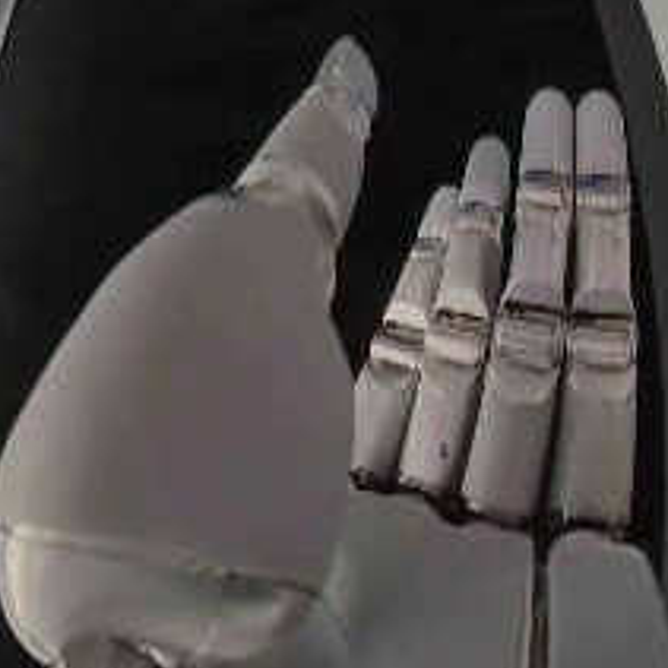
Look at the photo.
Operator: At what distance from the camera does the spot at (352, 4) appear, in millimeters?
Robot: 764 millimeters
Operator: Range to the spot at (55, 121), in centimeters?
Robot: 89.9 centimeters
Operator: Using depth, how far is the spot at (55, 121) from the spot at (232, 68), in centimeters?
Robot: 51.6 centimeters
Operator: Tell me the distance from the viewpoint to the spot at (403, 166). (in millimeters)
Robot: 691 millimeters
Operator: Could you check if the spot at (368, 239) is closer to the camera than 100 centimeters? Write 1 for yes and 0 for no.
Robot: 1
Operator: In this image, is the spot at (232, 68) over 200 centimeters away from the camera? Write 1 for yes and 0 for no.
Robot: 0
